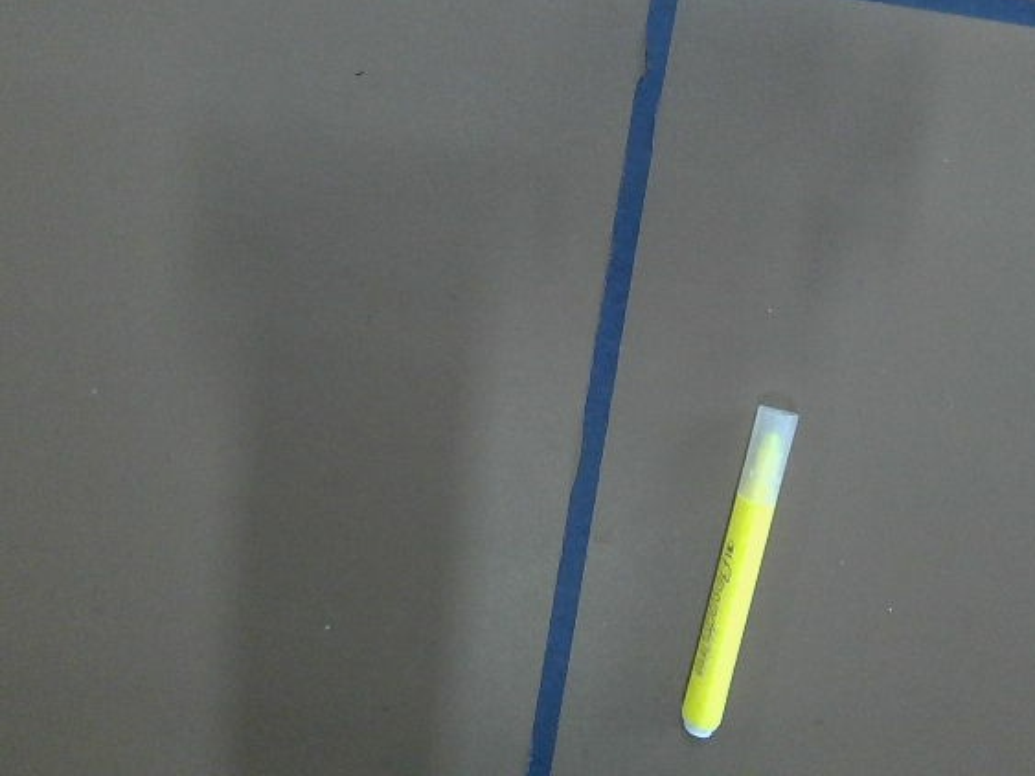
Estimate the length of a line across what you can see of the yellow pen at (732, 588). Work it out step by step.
True size ≈ 13.5 cm
Opposite edges: (695, 735), (779, 409)
Size in pixels = √((779 − 695)² + (735 − 409)²) = 337 px
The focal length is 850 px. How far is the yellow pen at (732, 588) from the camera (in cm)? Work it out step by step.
Distance from the camera = focal length × true size ÷ size in pixels = 850 × 13.5 ÷ 337 = 34.1 cm
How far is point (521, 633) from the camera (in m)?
0.34
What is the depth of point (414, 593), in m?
0.34
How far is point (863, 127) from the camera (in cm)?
32.0
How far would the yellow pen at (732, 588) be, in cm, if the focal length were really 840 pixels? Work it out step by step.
Distance from the camera = focal length × true size ÷ size in pixels = 840 × 13.5 ÷ 337 = 33.6 cm
